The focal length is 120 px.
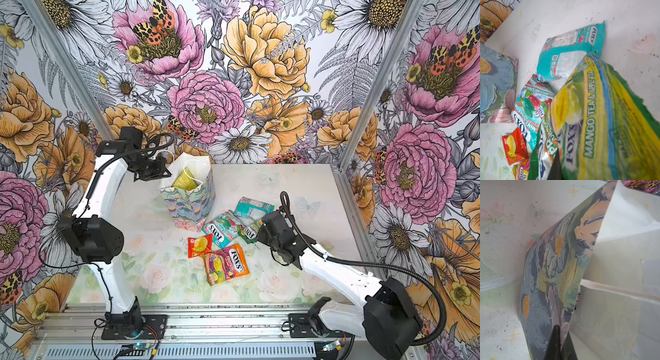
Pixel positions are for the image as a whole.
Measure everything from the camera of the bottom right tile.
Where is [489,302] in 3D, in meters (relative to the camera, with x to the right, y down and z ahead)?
(-0.191, 0.071, 0.266)

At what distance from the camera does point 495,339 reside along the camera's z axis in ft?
0.905

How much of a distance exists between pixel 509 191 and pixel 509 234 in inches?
3.93

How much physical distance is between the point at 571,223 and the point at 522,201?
264mm

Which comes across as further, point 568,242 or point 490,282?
point 490,282

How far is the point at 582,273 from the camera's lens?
0.238 ft

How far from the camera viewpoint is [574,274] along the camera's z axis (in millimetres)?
78

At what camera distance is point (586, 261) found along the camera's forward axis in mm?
72

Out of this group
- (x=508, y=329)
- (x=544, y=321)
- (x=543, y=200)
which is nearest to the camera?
(x=544, y=321)

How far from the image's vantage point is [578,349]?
221mm

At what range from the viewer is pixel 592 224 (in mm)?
76

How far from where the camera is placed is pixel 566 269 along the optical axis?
88 millimetres

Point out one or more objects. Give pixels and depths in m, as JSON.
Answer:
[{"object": "printed wall", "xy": [547, 266], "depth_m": 0.119}]

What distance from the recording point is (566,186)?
0.342 meters

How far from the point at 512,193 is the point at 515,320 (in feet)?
0.978

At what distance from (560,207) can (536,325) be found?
1.018 feet

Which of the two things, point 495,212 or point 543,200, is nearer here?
point 495,212

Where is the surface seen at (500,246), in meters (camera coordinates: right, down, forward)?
(-0.169, -0.053, 0.271)
